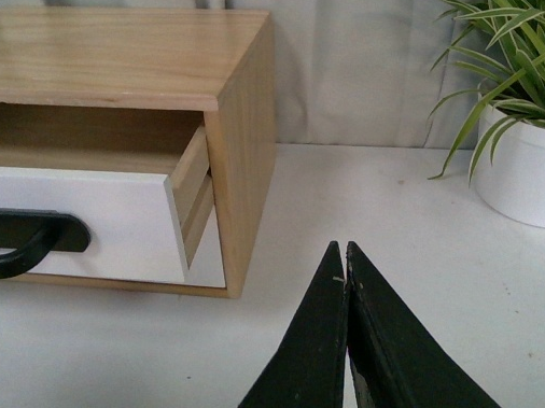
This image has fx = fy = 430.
> Gripper needs to go left or right to reach the drawer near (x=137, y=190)?
Left.
> Estimate depth: the drawer. Give it in inches. A rough figure will do.
9 inches, roughly.
